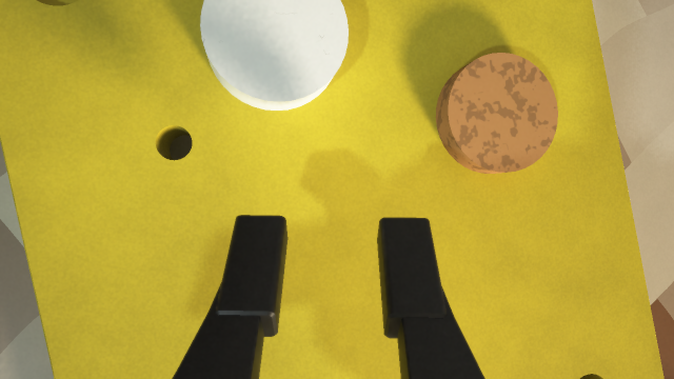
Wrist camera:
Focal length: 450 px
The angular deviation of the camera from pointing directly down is 10 deg.
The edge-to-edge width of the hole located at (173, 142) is 9 mm.
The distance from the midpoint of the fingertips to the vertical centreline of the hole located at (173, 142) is 41 mm.
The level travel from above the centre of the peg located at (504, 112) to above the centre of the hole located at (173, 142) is 86 mm.
